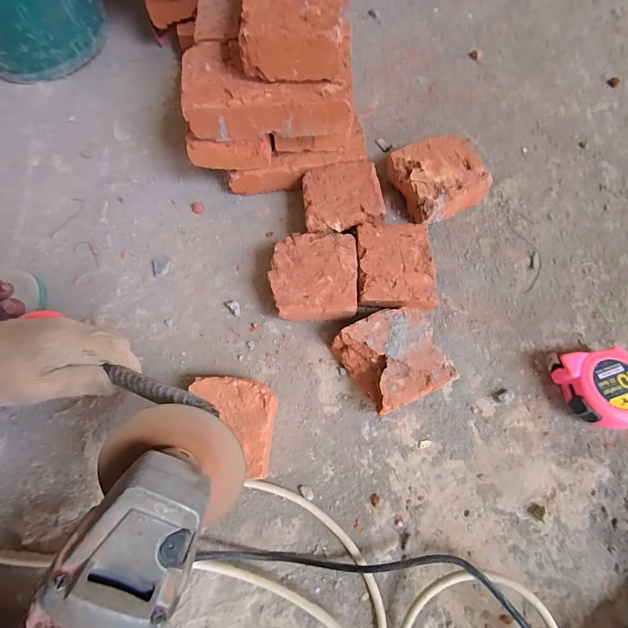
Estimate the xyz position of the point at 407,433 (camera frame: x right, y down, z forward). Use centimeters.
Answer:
(10.9, 13.8, 43.6)

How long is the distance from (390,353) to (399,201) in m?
0.231

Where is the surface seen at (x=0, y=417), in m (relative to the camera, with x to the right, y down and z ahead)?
(-0.373, 0.123, 0.446)

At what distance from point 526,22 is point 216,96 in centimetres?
55.8

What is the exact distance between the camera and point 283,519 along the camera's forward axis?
407mm

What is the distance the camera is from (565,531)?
1.290ft

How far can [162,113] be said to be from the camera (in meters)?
0.599

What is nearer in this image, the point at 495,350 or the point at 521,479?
the point at 521,479

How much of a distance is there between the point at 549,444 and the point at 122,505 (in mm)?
430

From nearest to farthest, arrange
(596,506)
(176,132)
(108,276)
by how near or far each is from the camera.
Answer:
(596,506) → (108,276) → (176,132)

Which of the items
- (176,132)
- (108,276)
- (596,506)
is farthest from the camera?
(176,132)

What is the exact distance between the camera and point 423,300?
0.439 meters

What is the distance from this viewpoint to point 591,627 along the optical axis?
0.365 m

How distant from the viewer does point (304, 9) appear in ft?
1.202

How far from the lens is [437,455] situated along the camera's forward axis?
42.6 centimetres

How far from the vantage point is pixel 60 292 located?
0.500 m

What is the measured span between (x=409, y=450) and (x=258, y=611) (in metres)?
0.226

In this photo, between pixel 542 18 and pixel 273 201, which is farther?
pixel 542 18

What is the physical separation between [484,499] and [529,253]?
311mm

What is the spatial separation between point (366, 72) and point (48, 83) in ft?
1.679

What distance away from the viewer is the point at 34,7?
20.37 inches

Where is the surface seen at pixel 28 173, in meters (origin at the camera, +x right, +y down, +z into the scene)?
(-0.421, -0.206, 0.552)

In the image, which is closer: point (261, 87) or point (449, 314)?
point (261, 87)
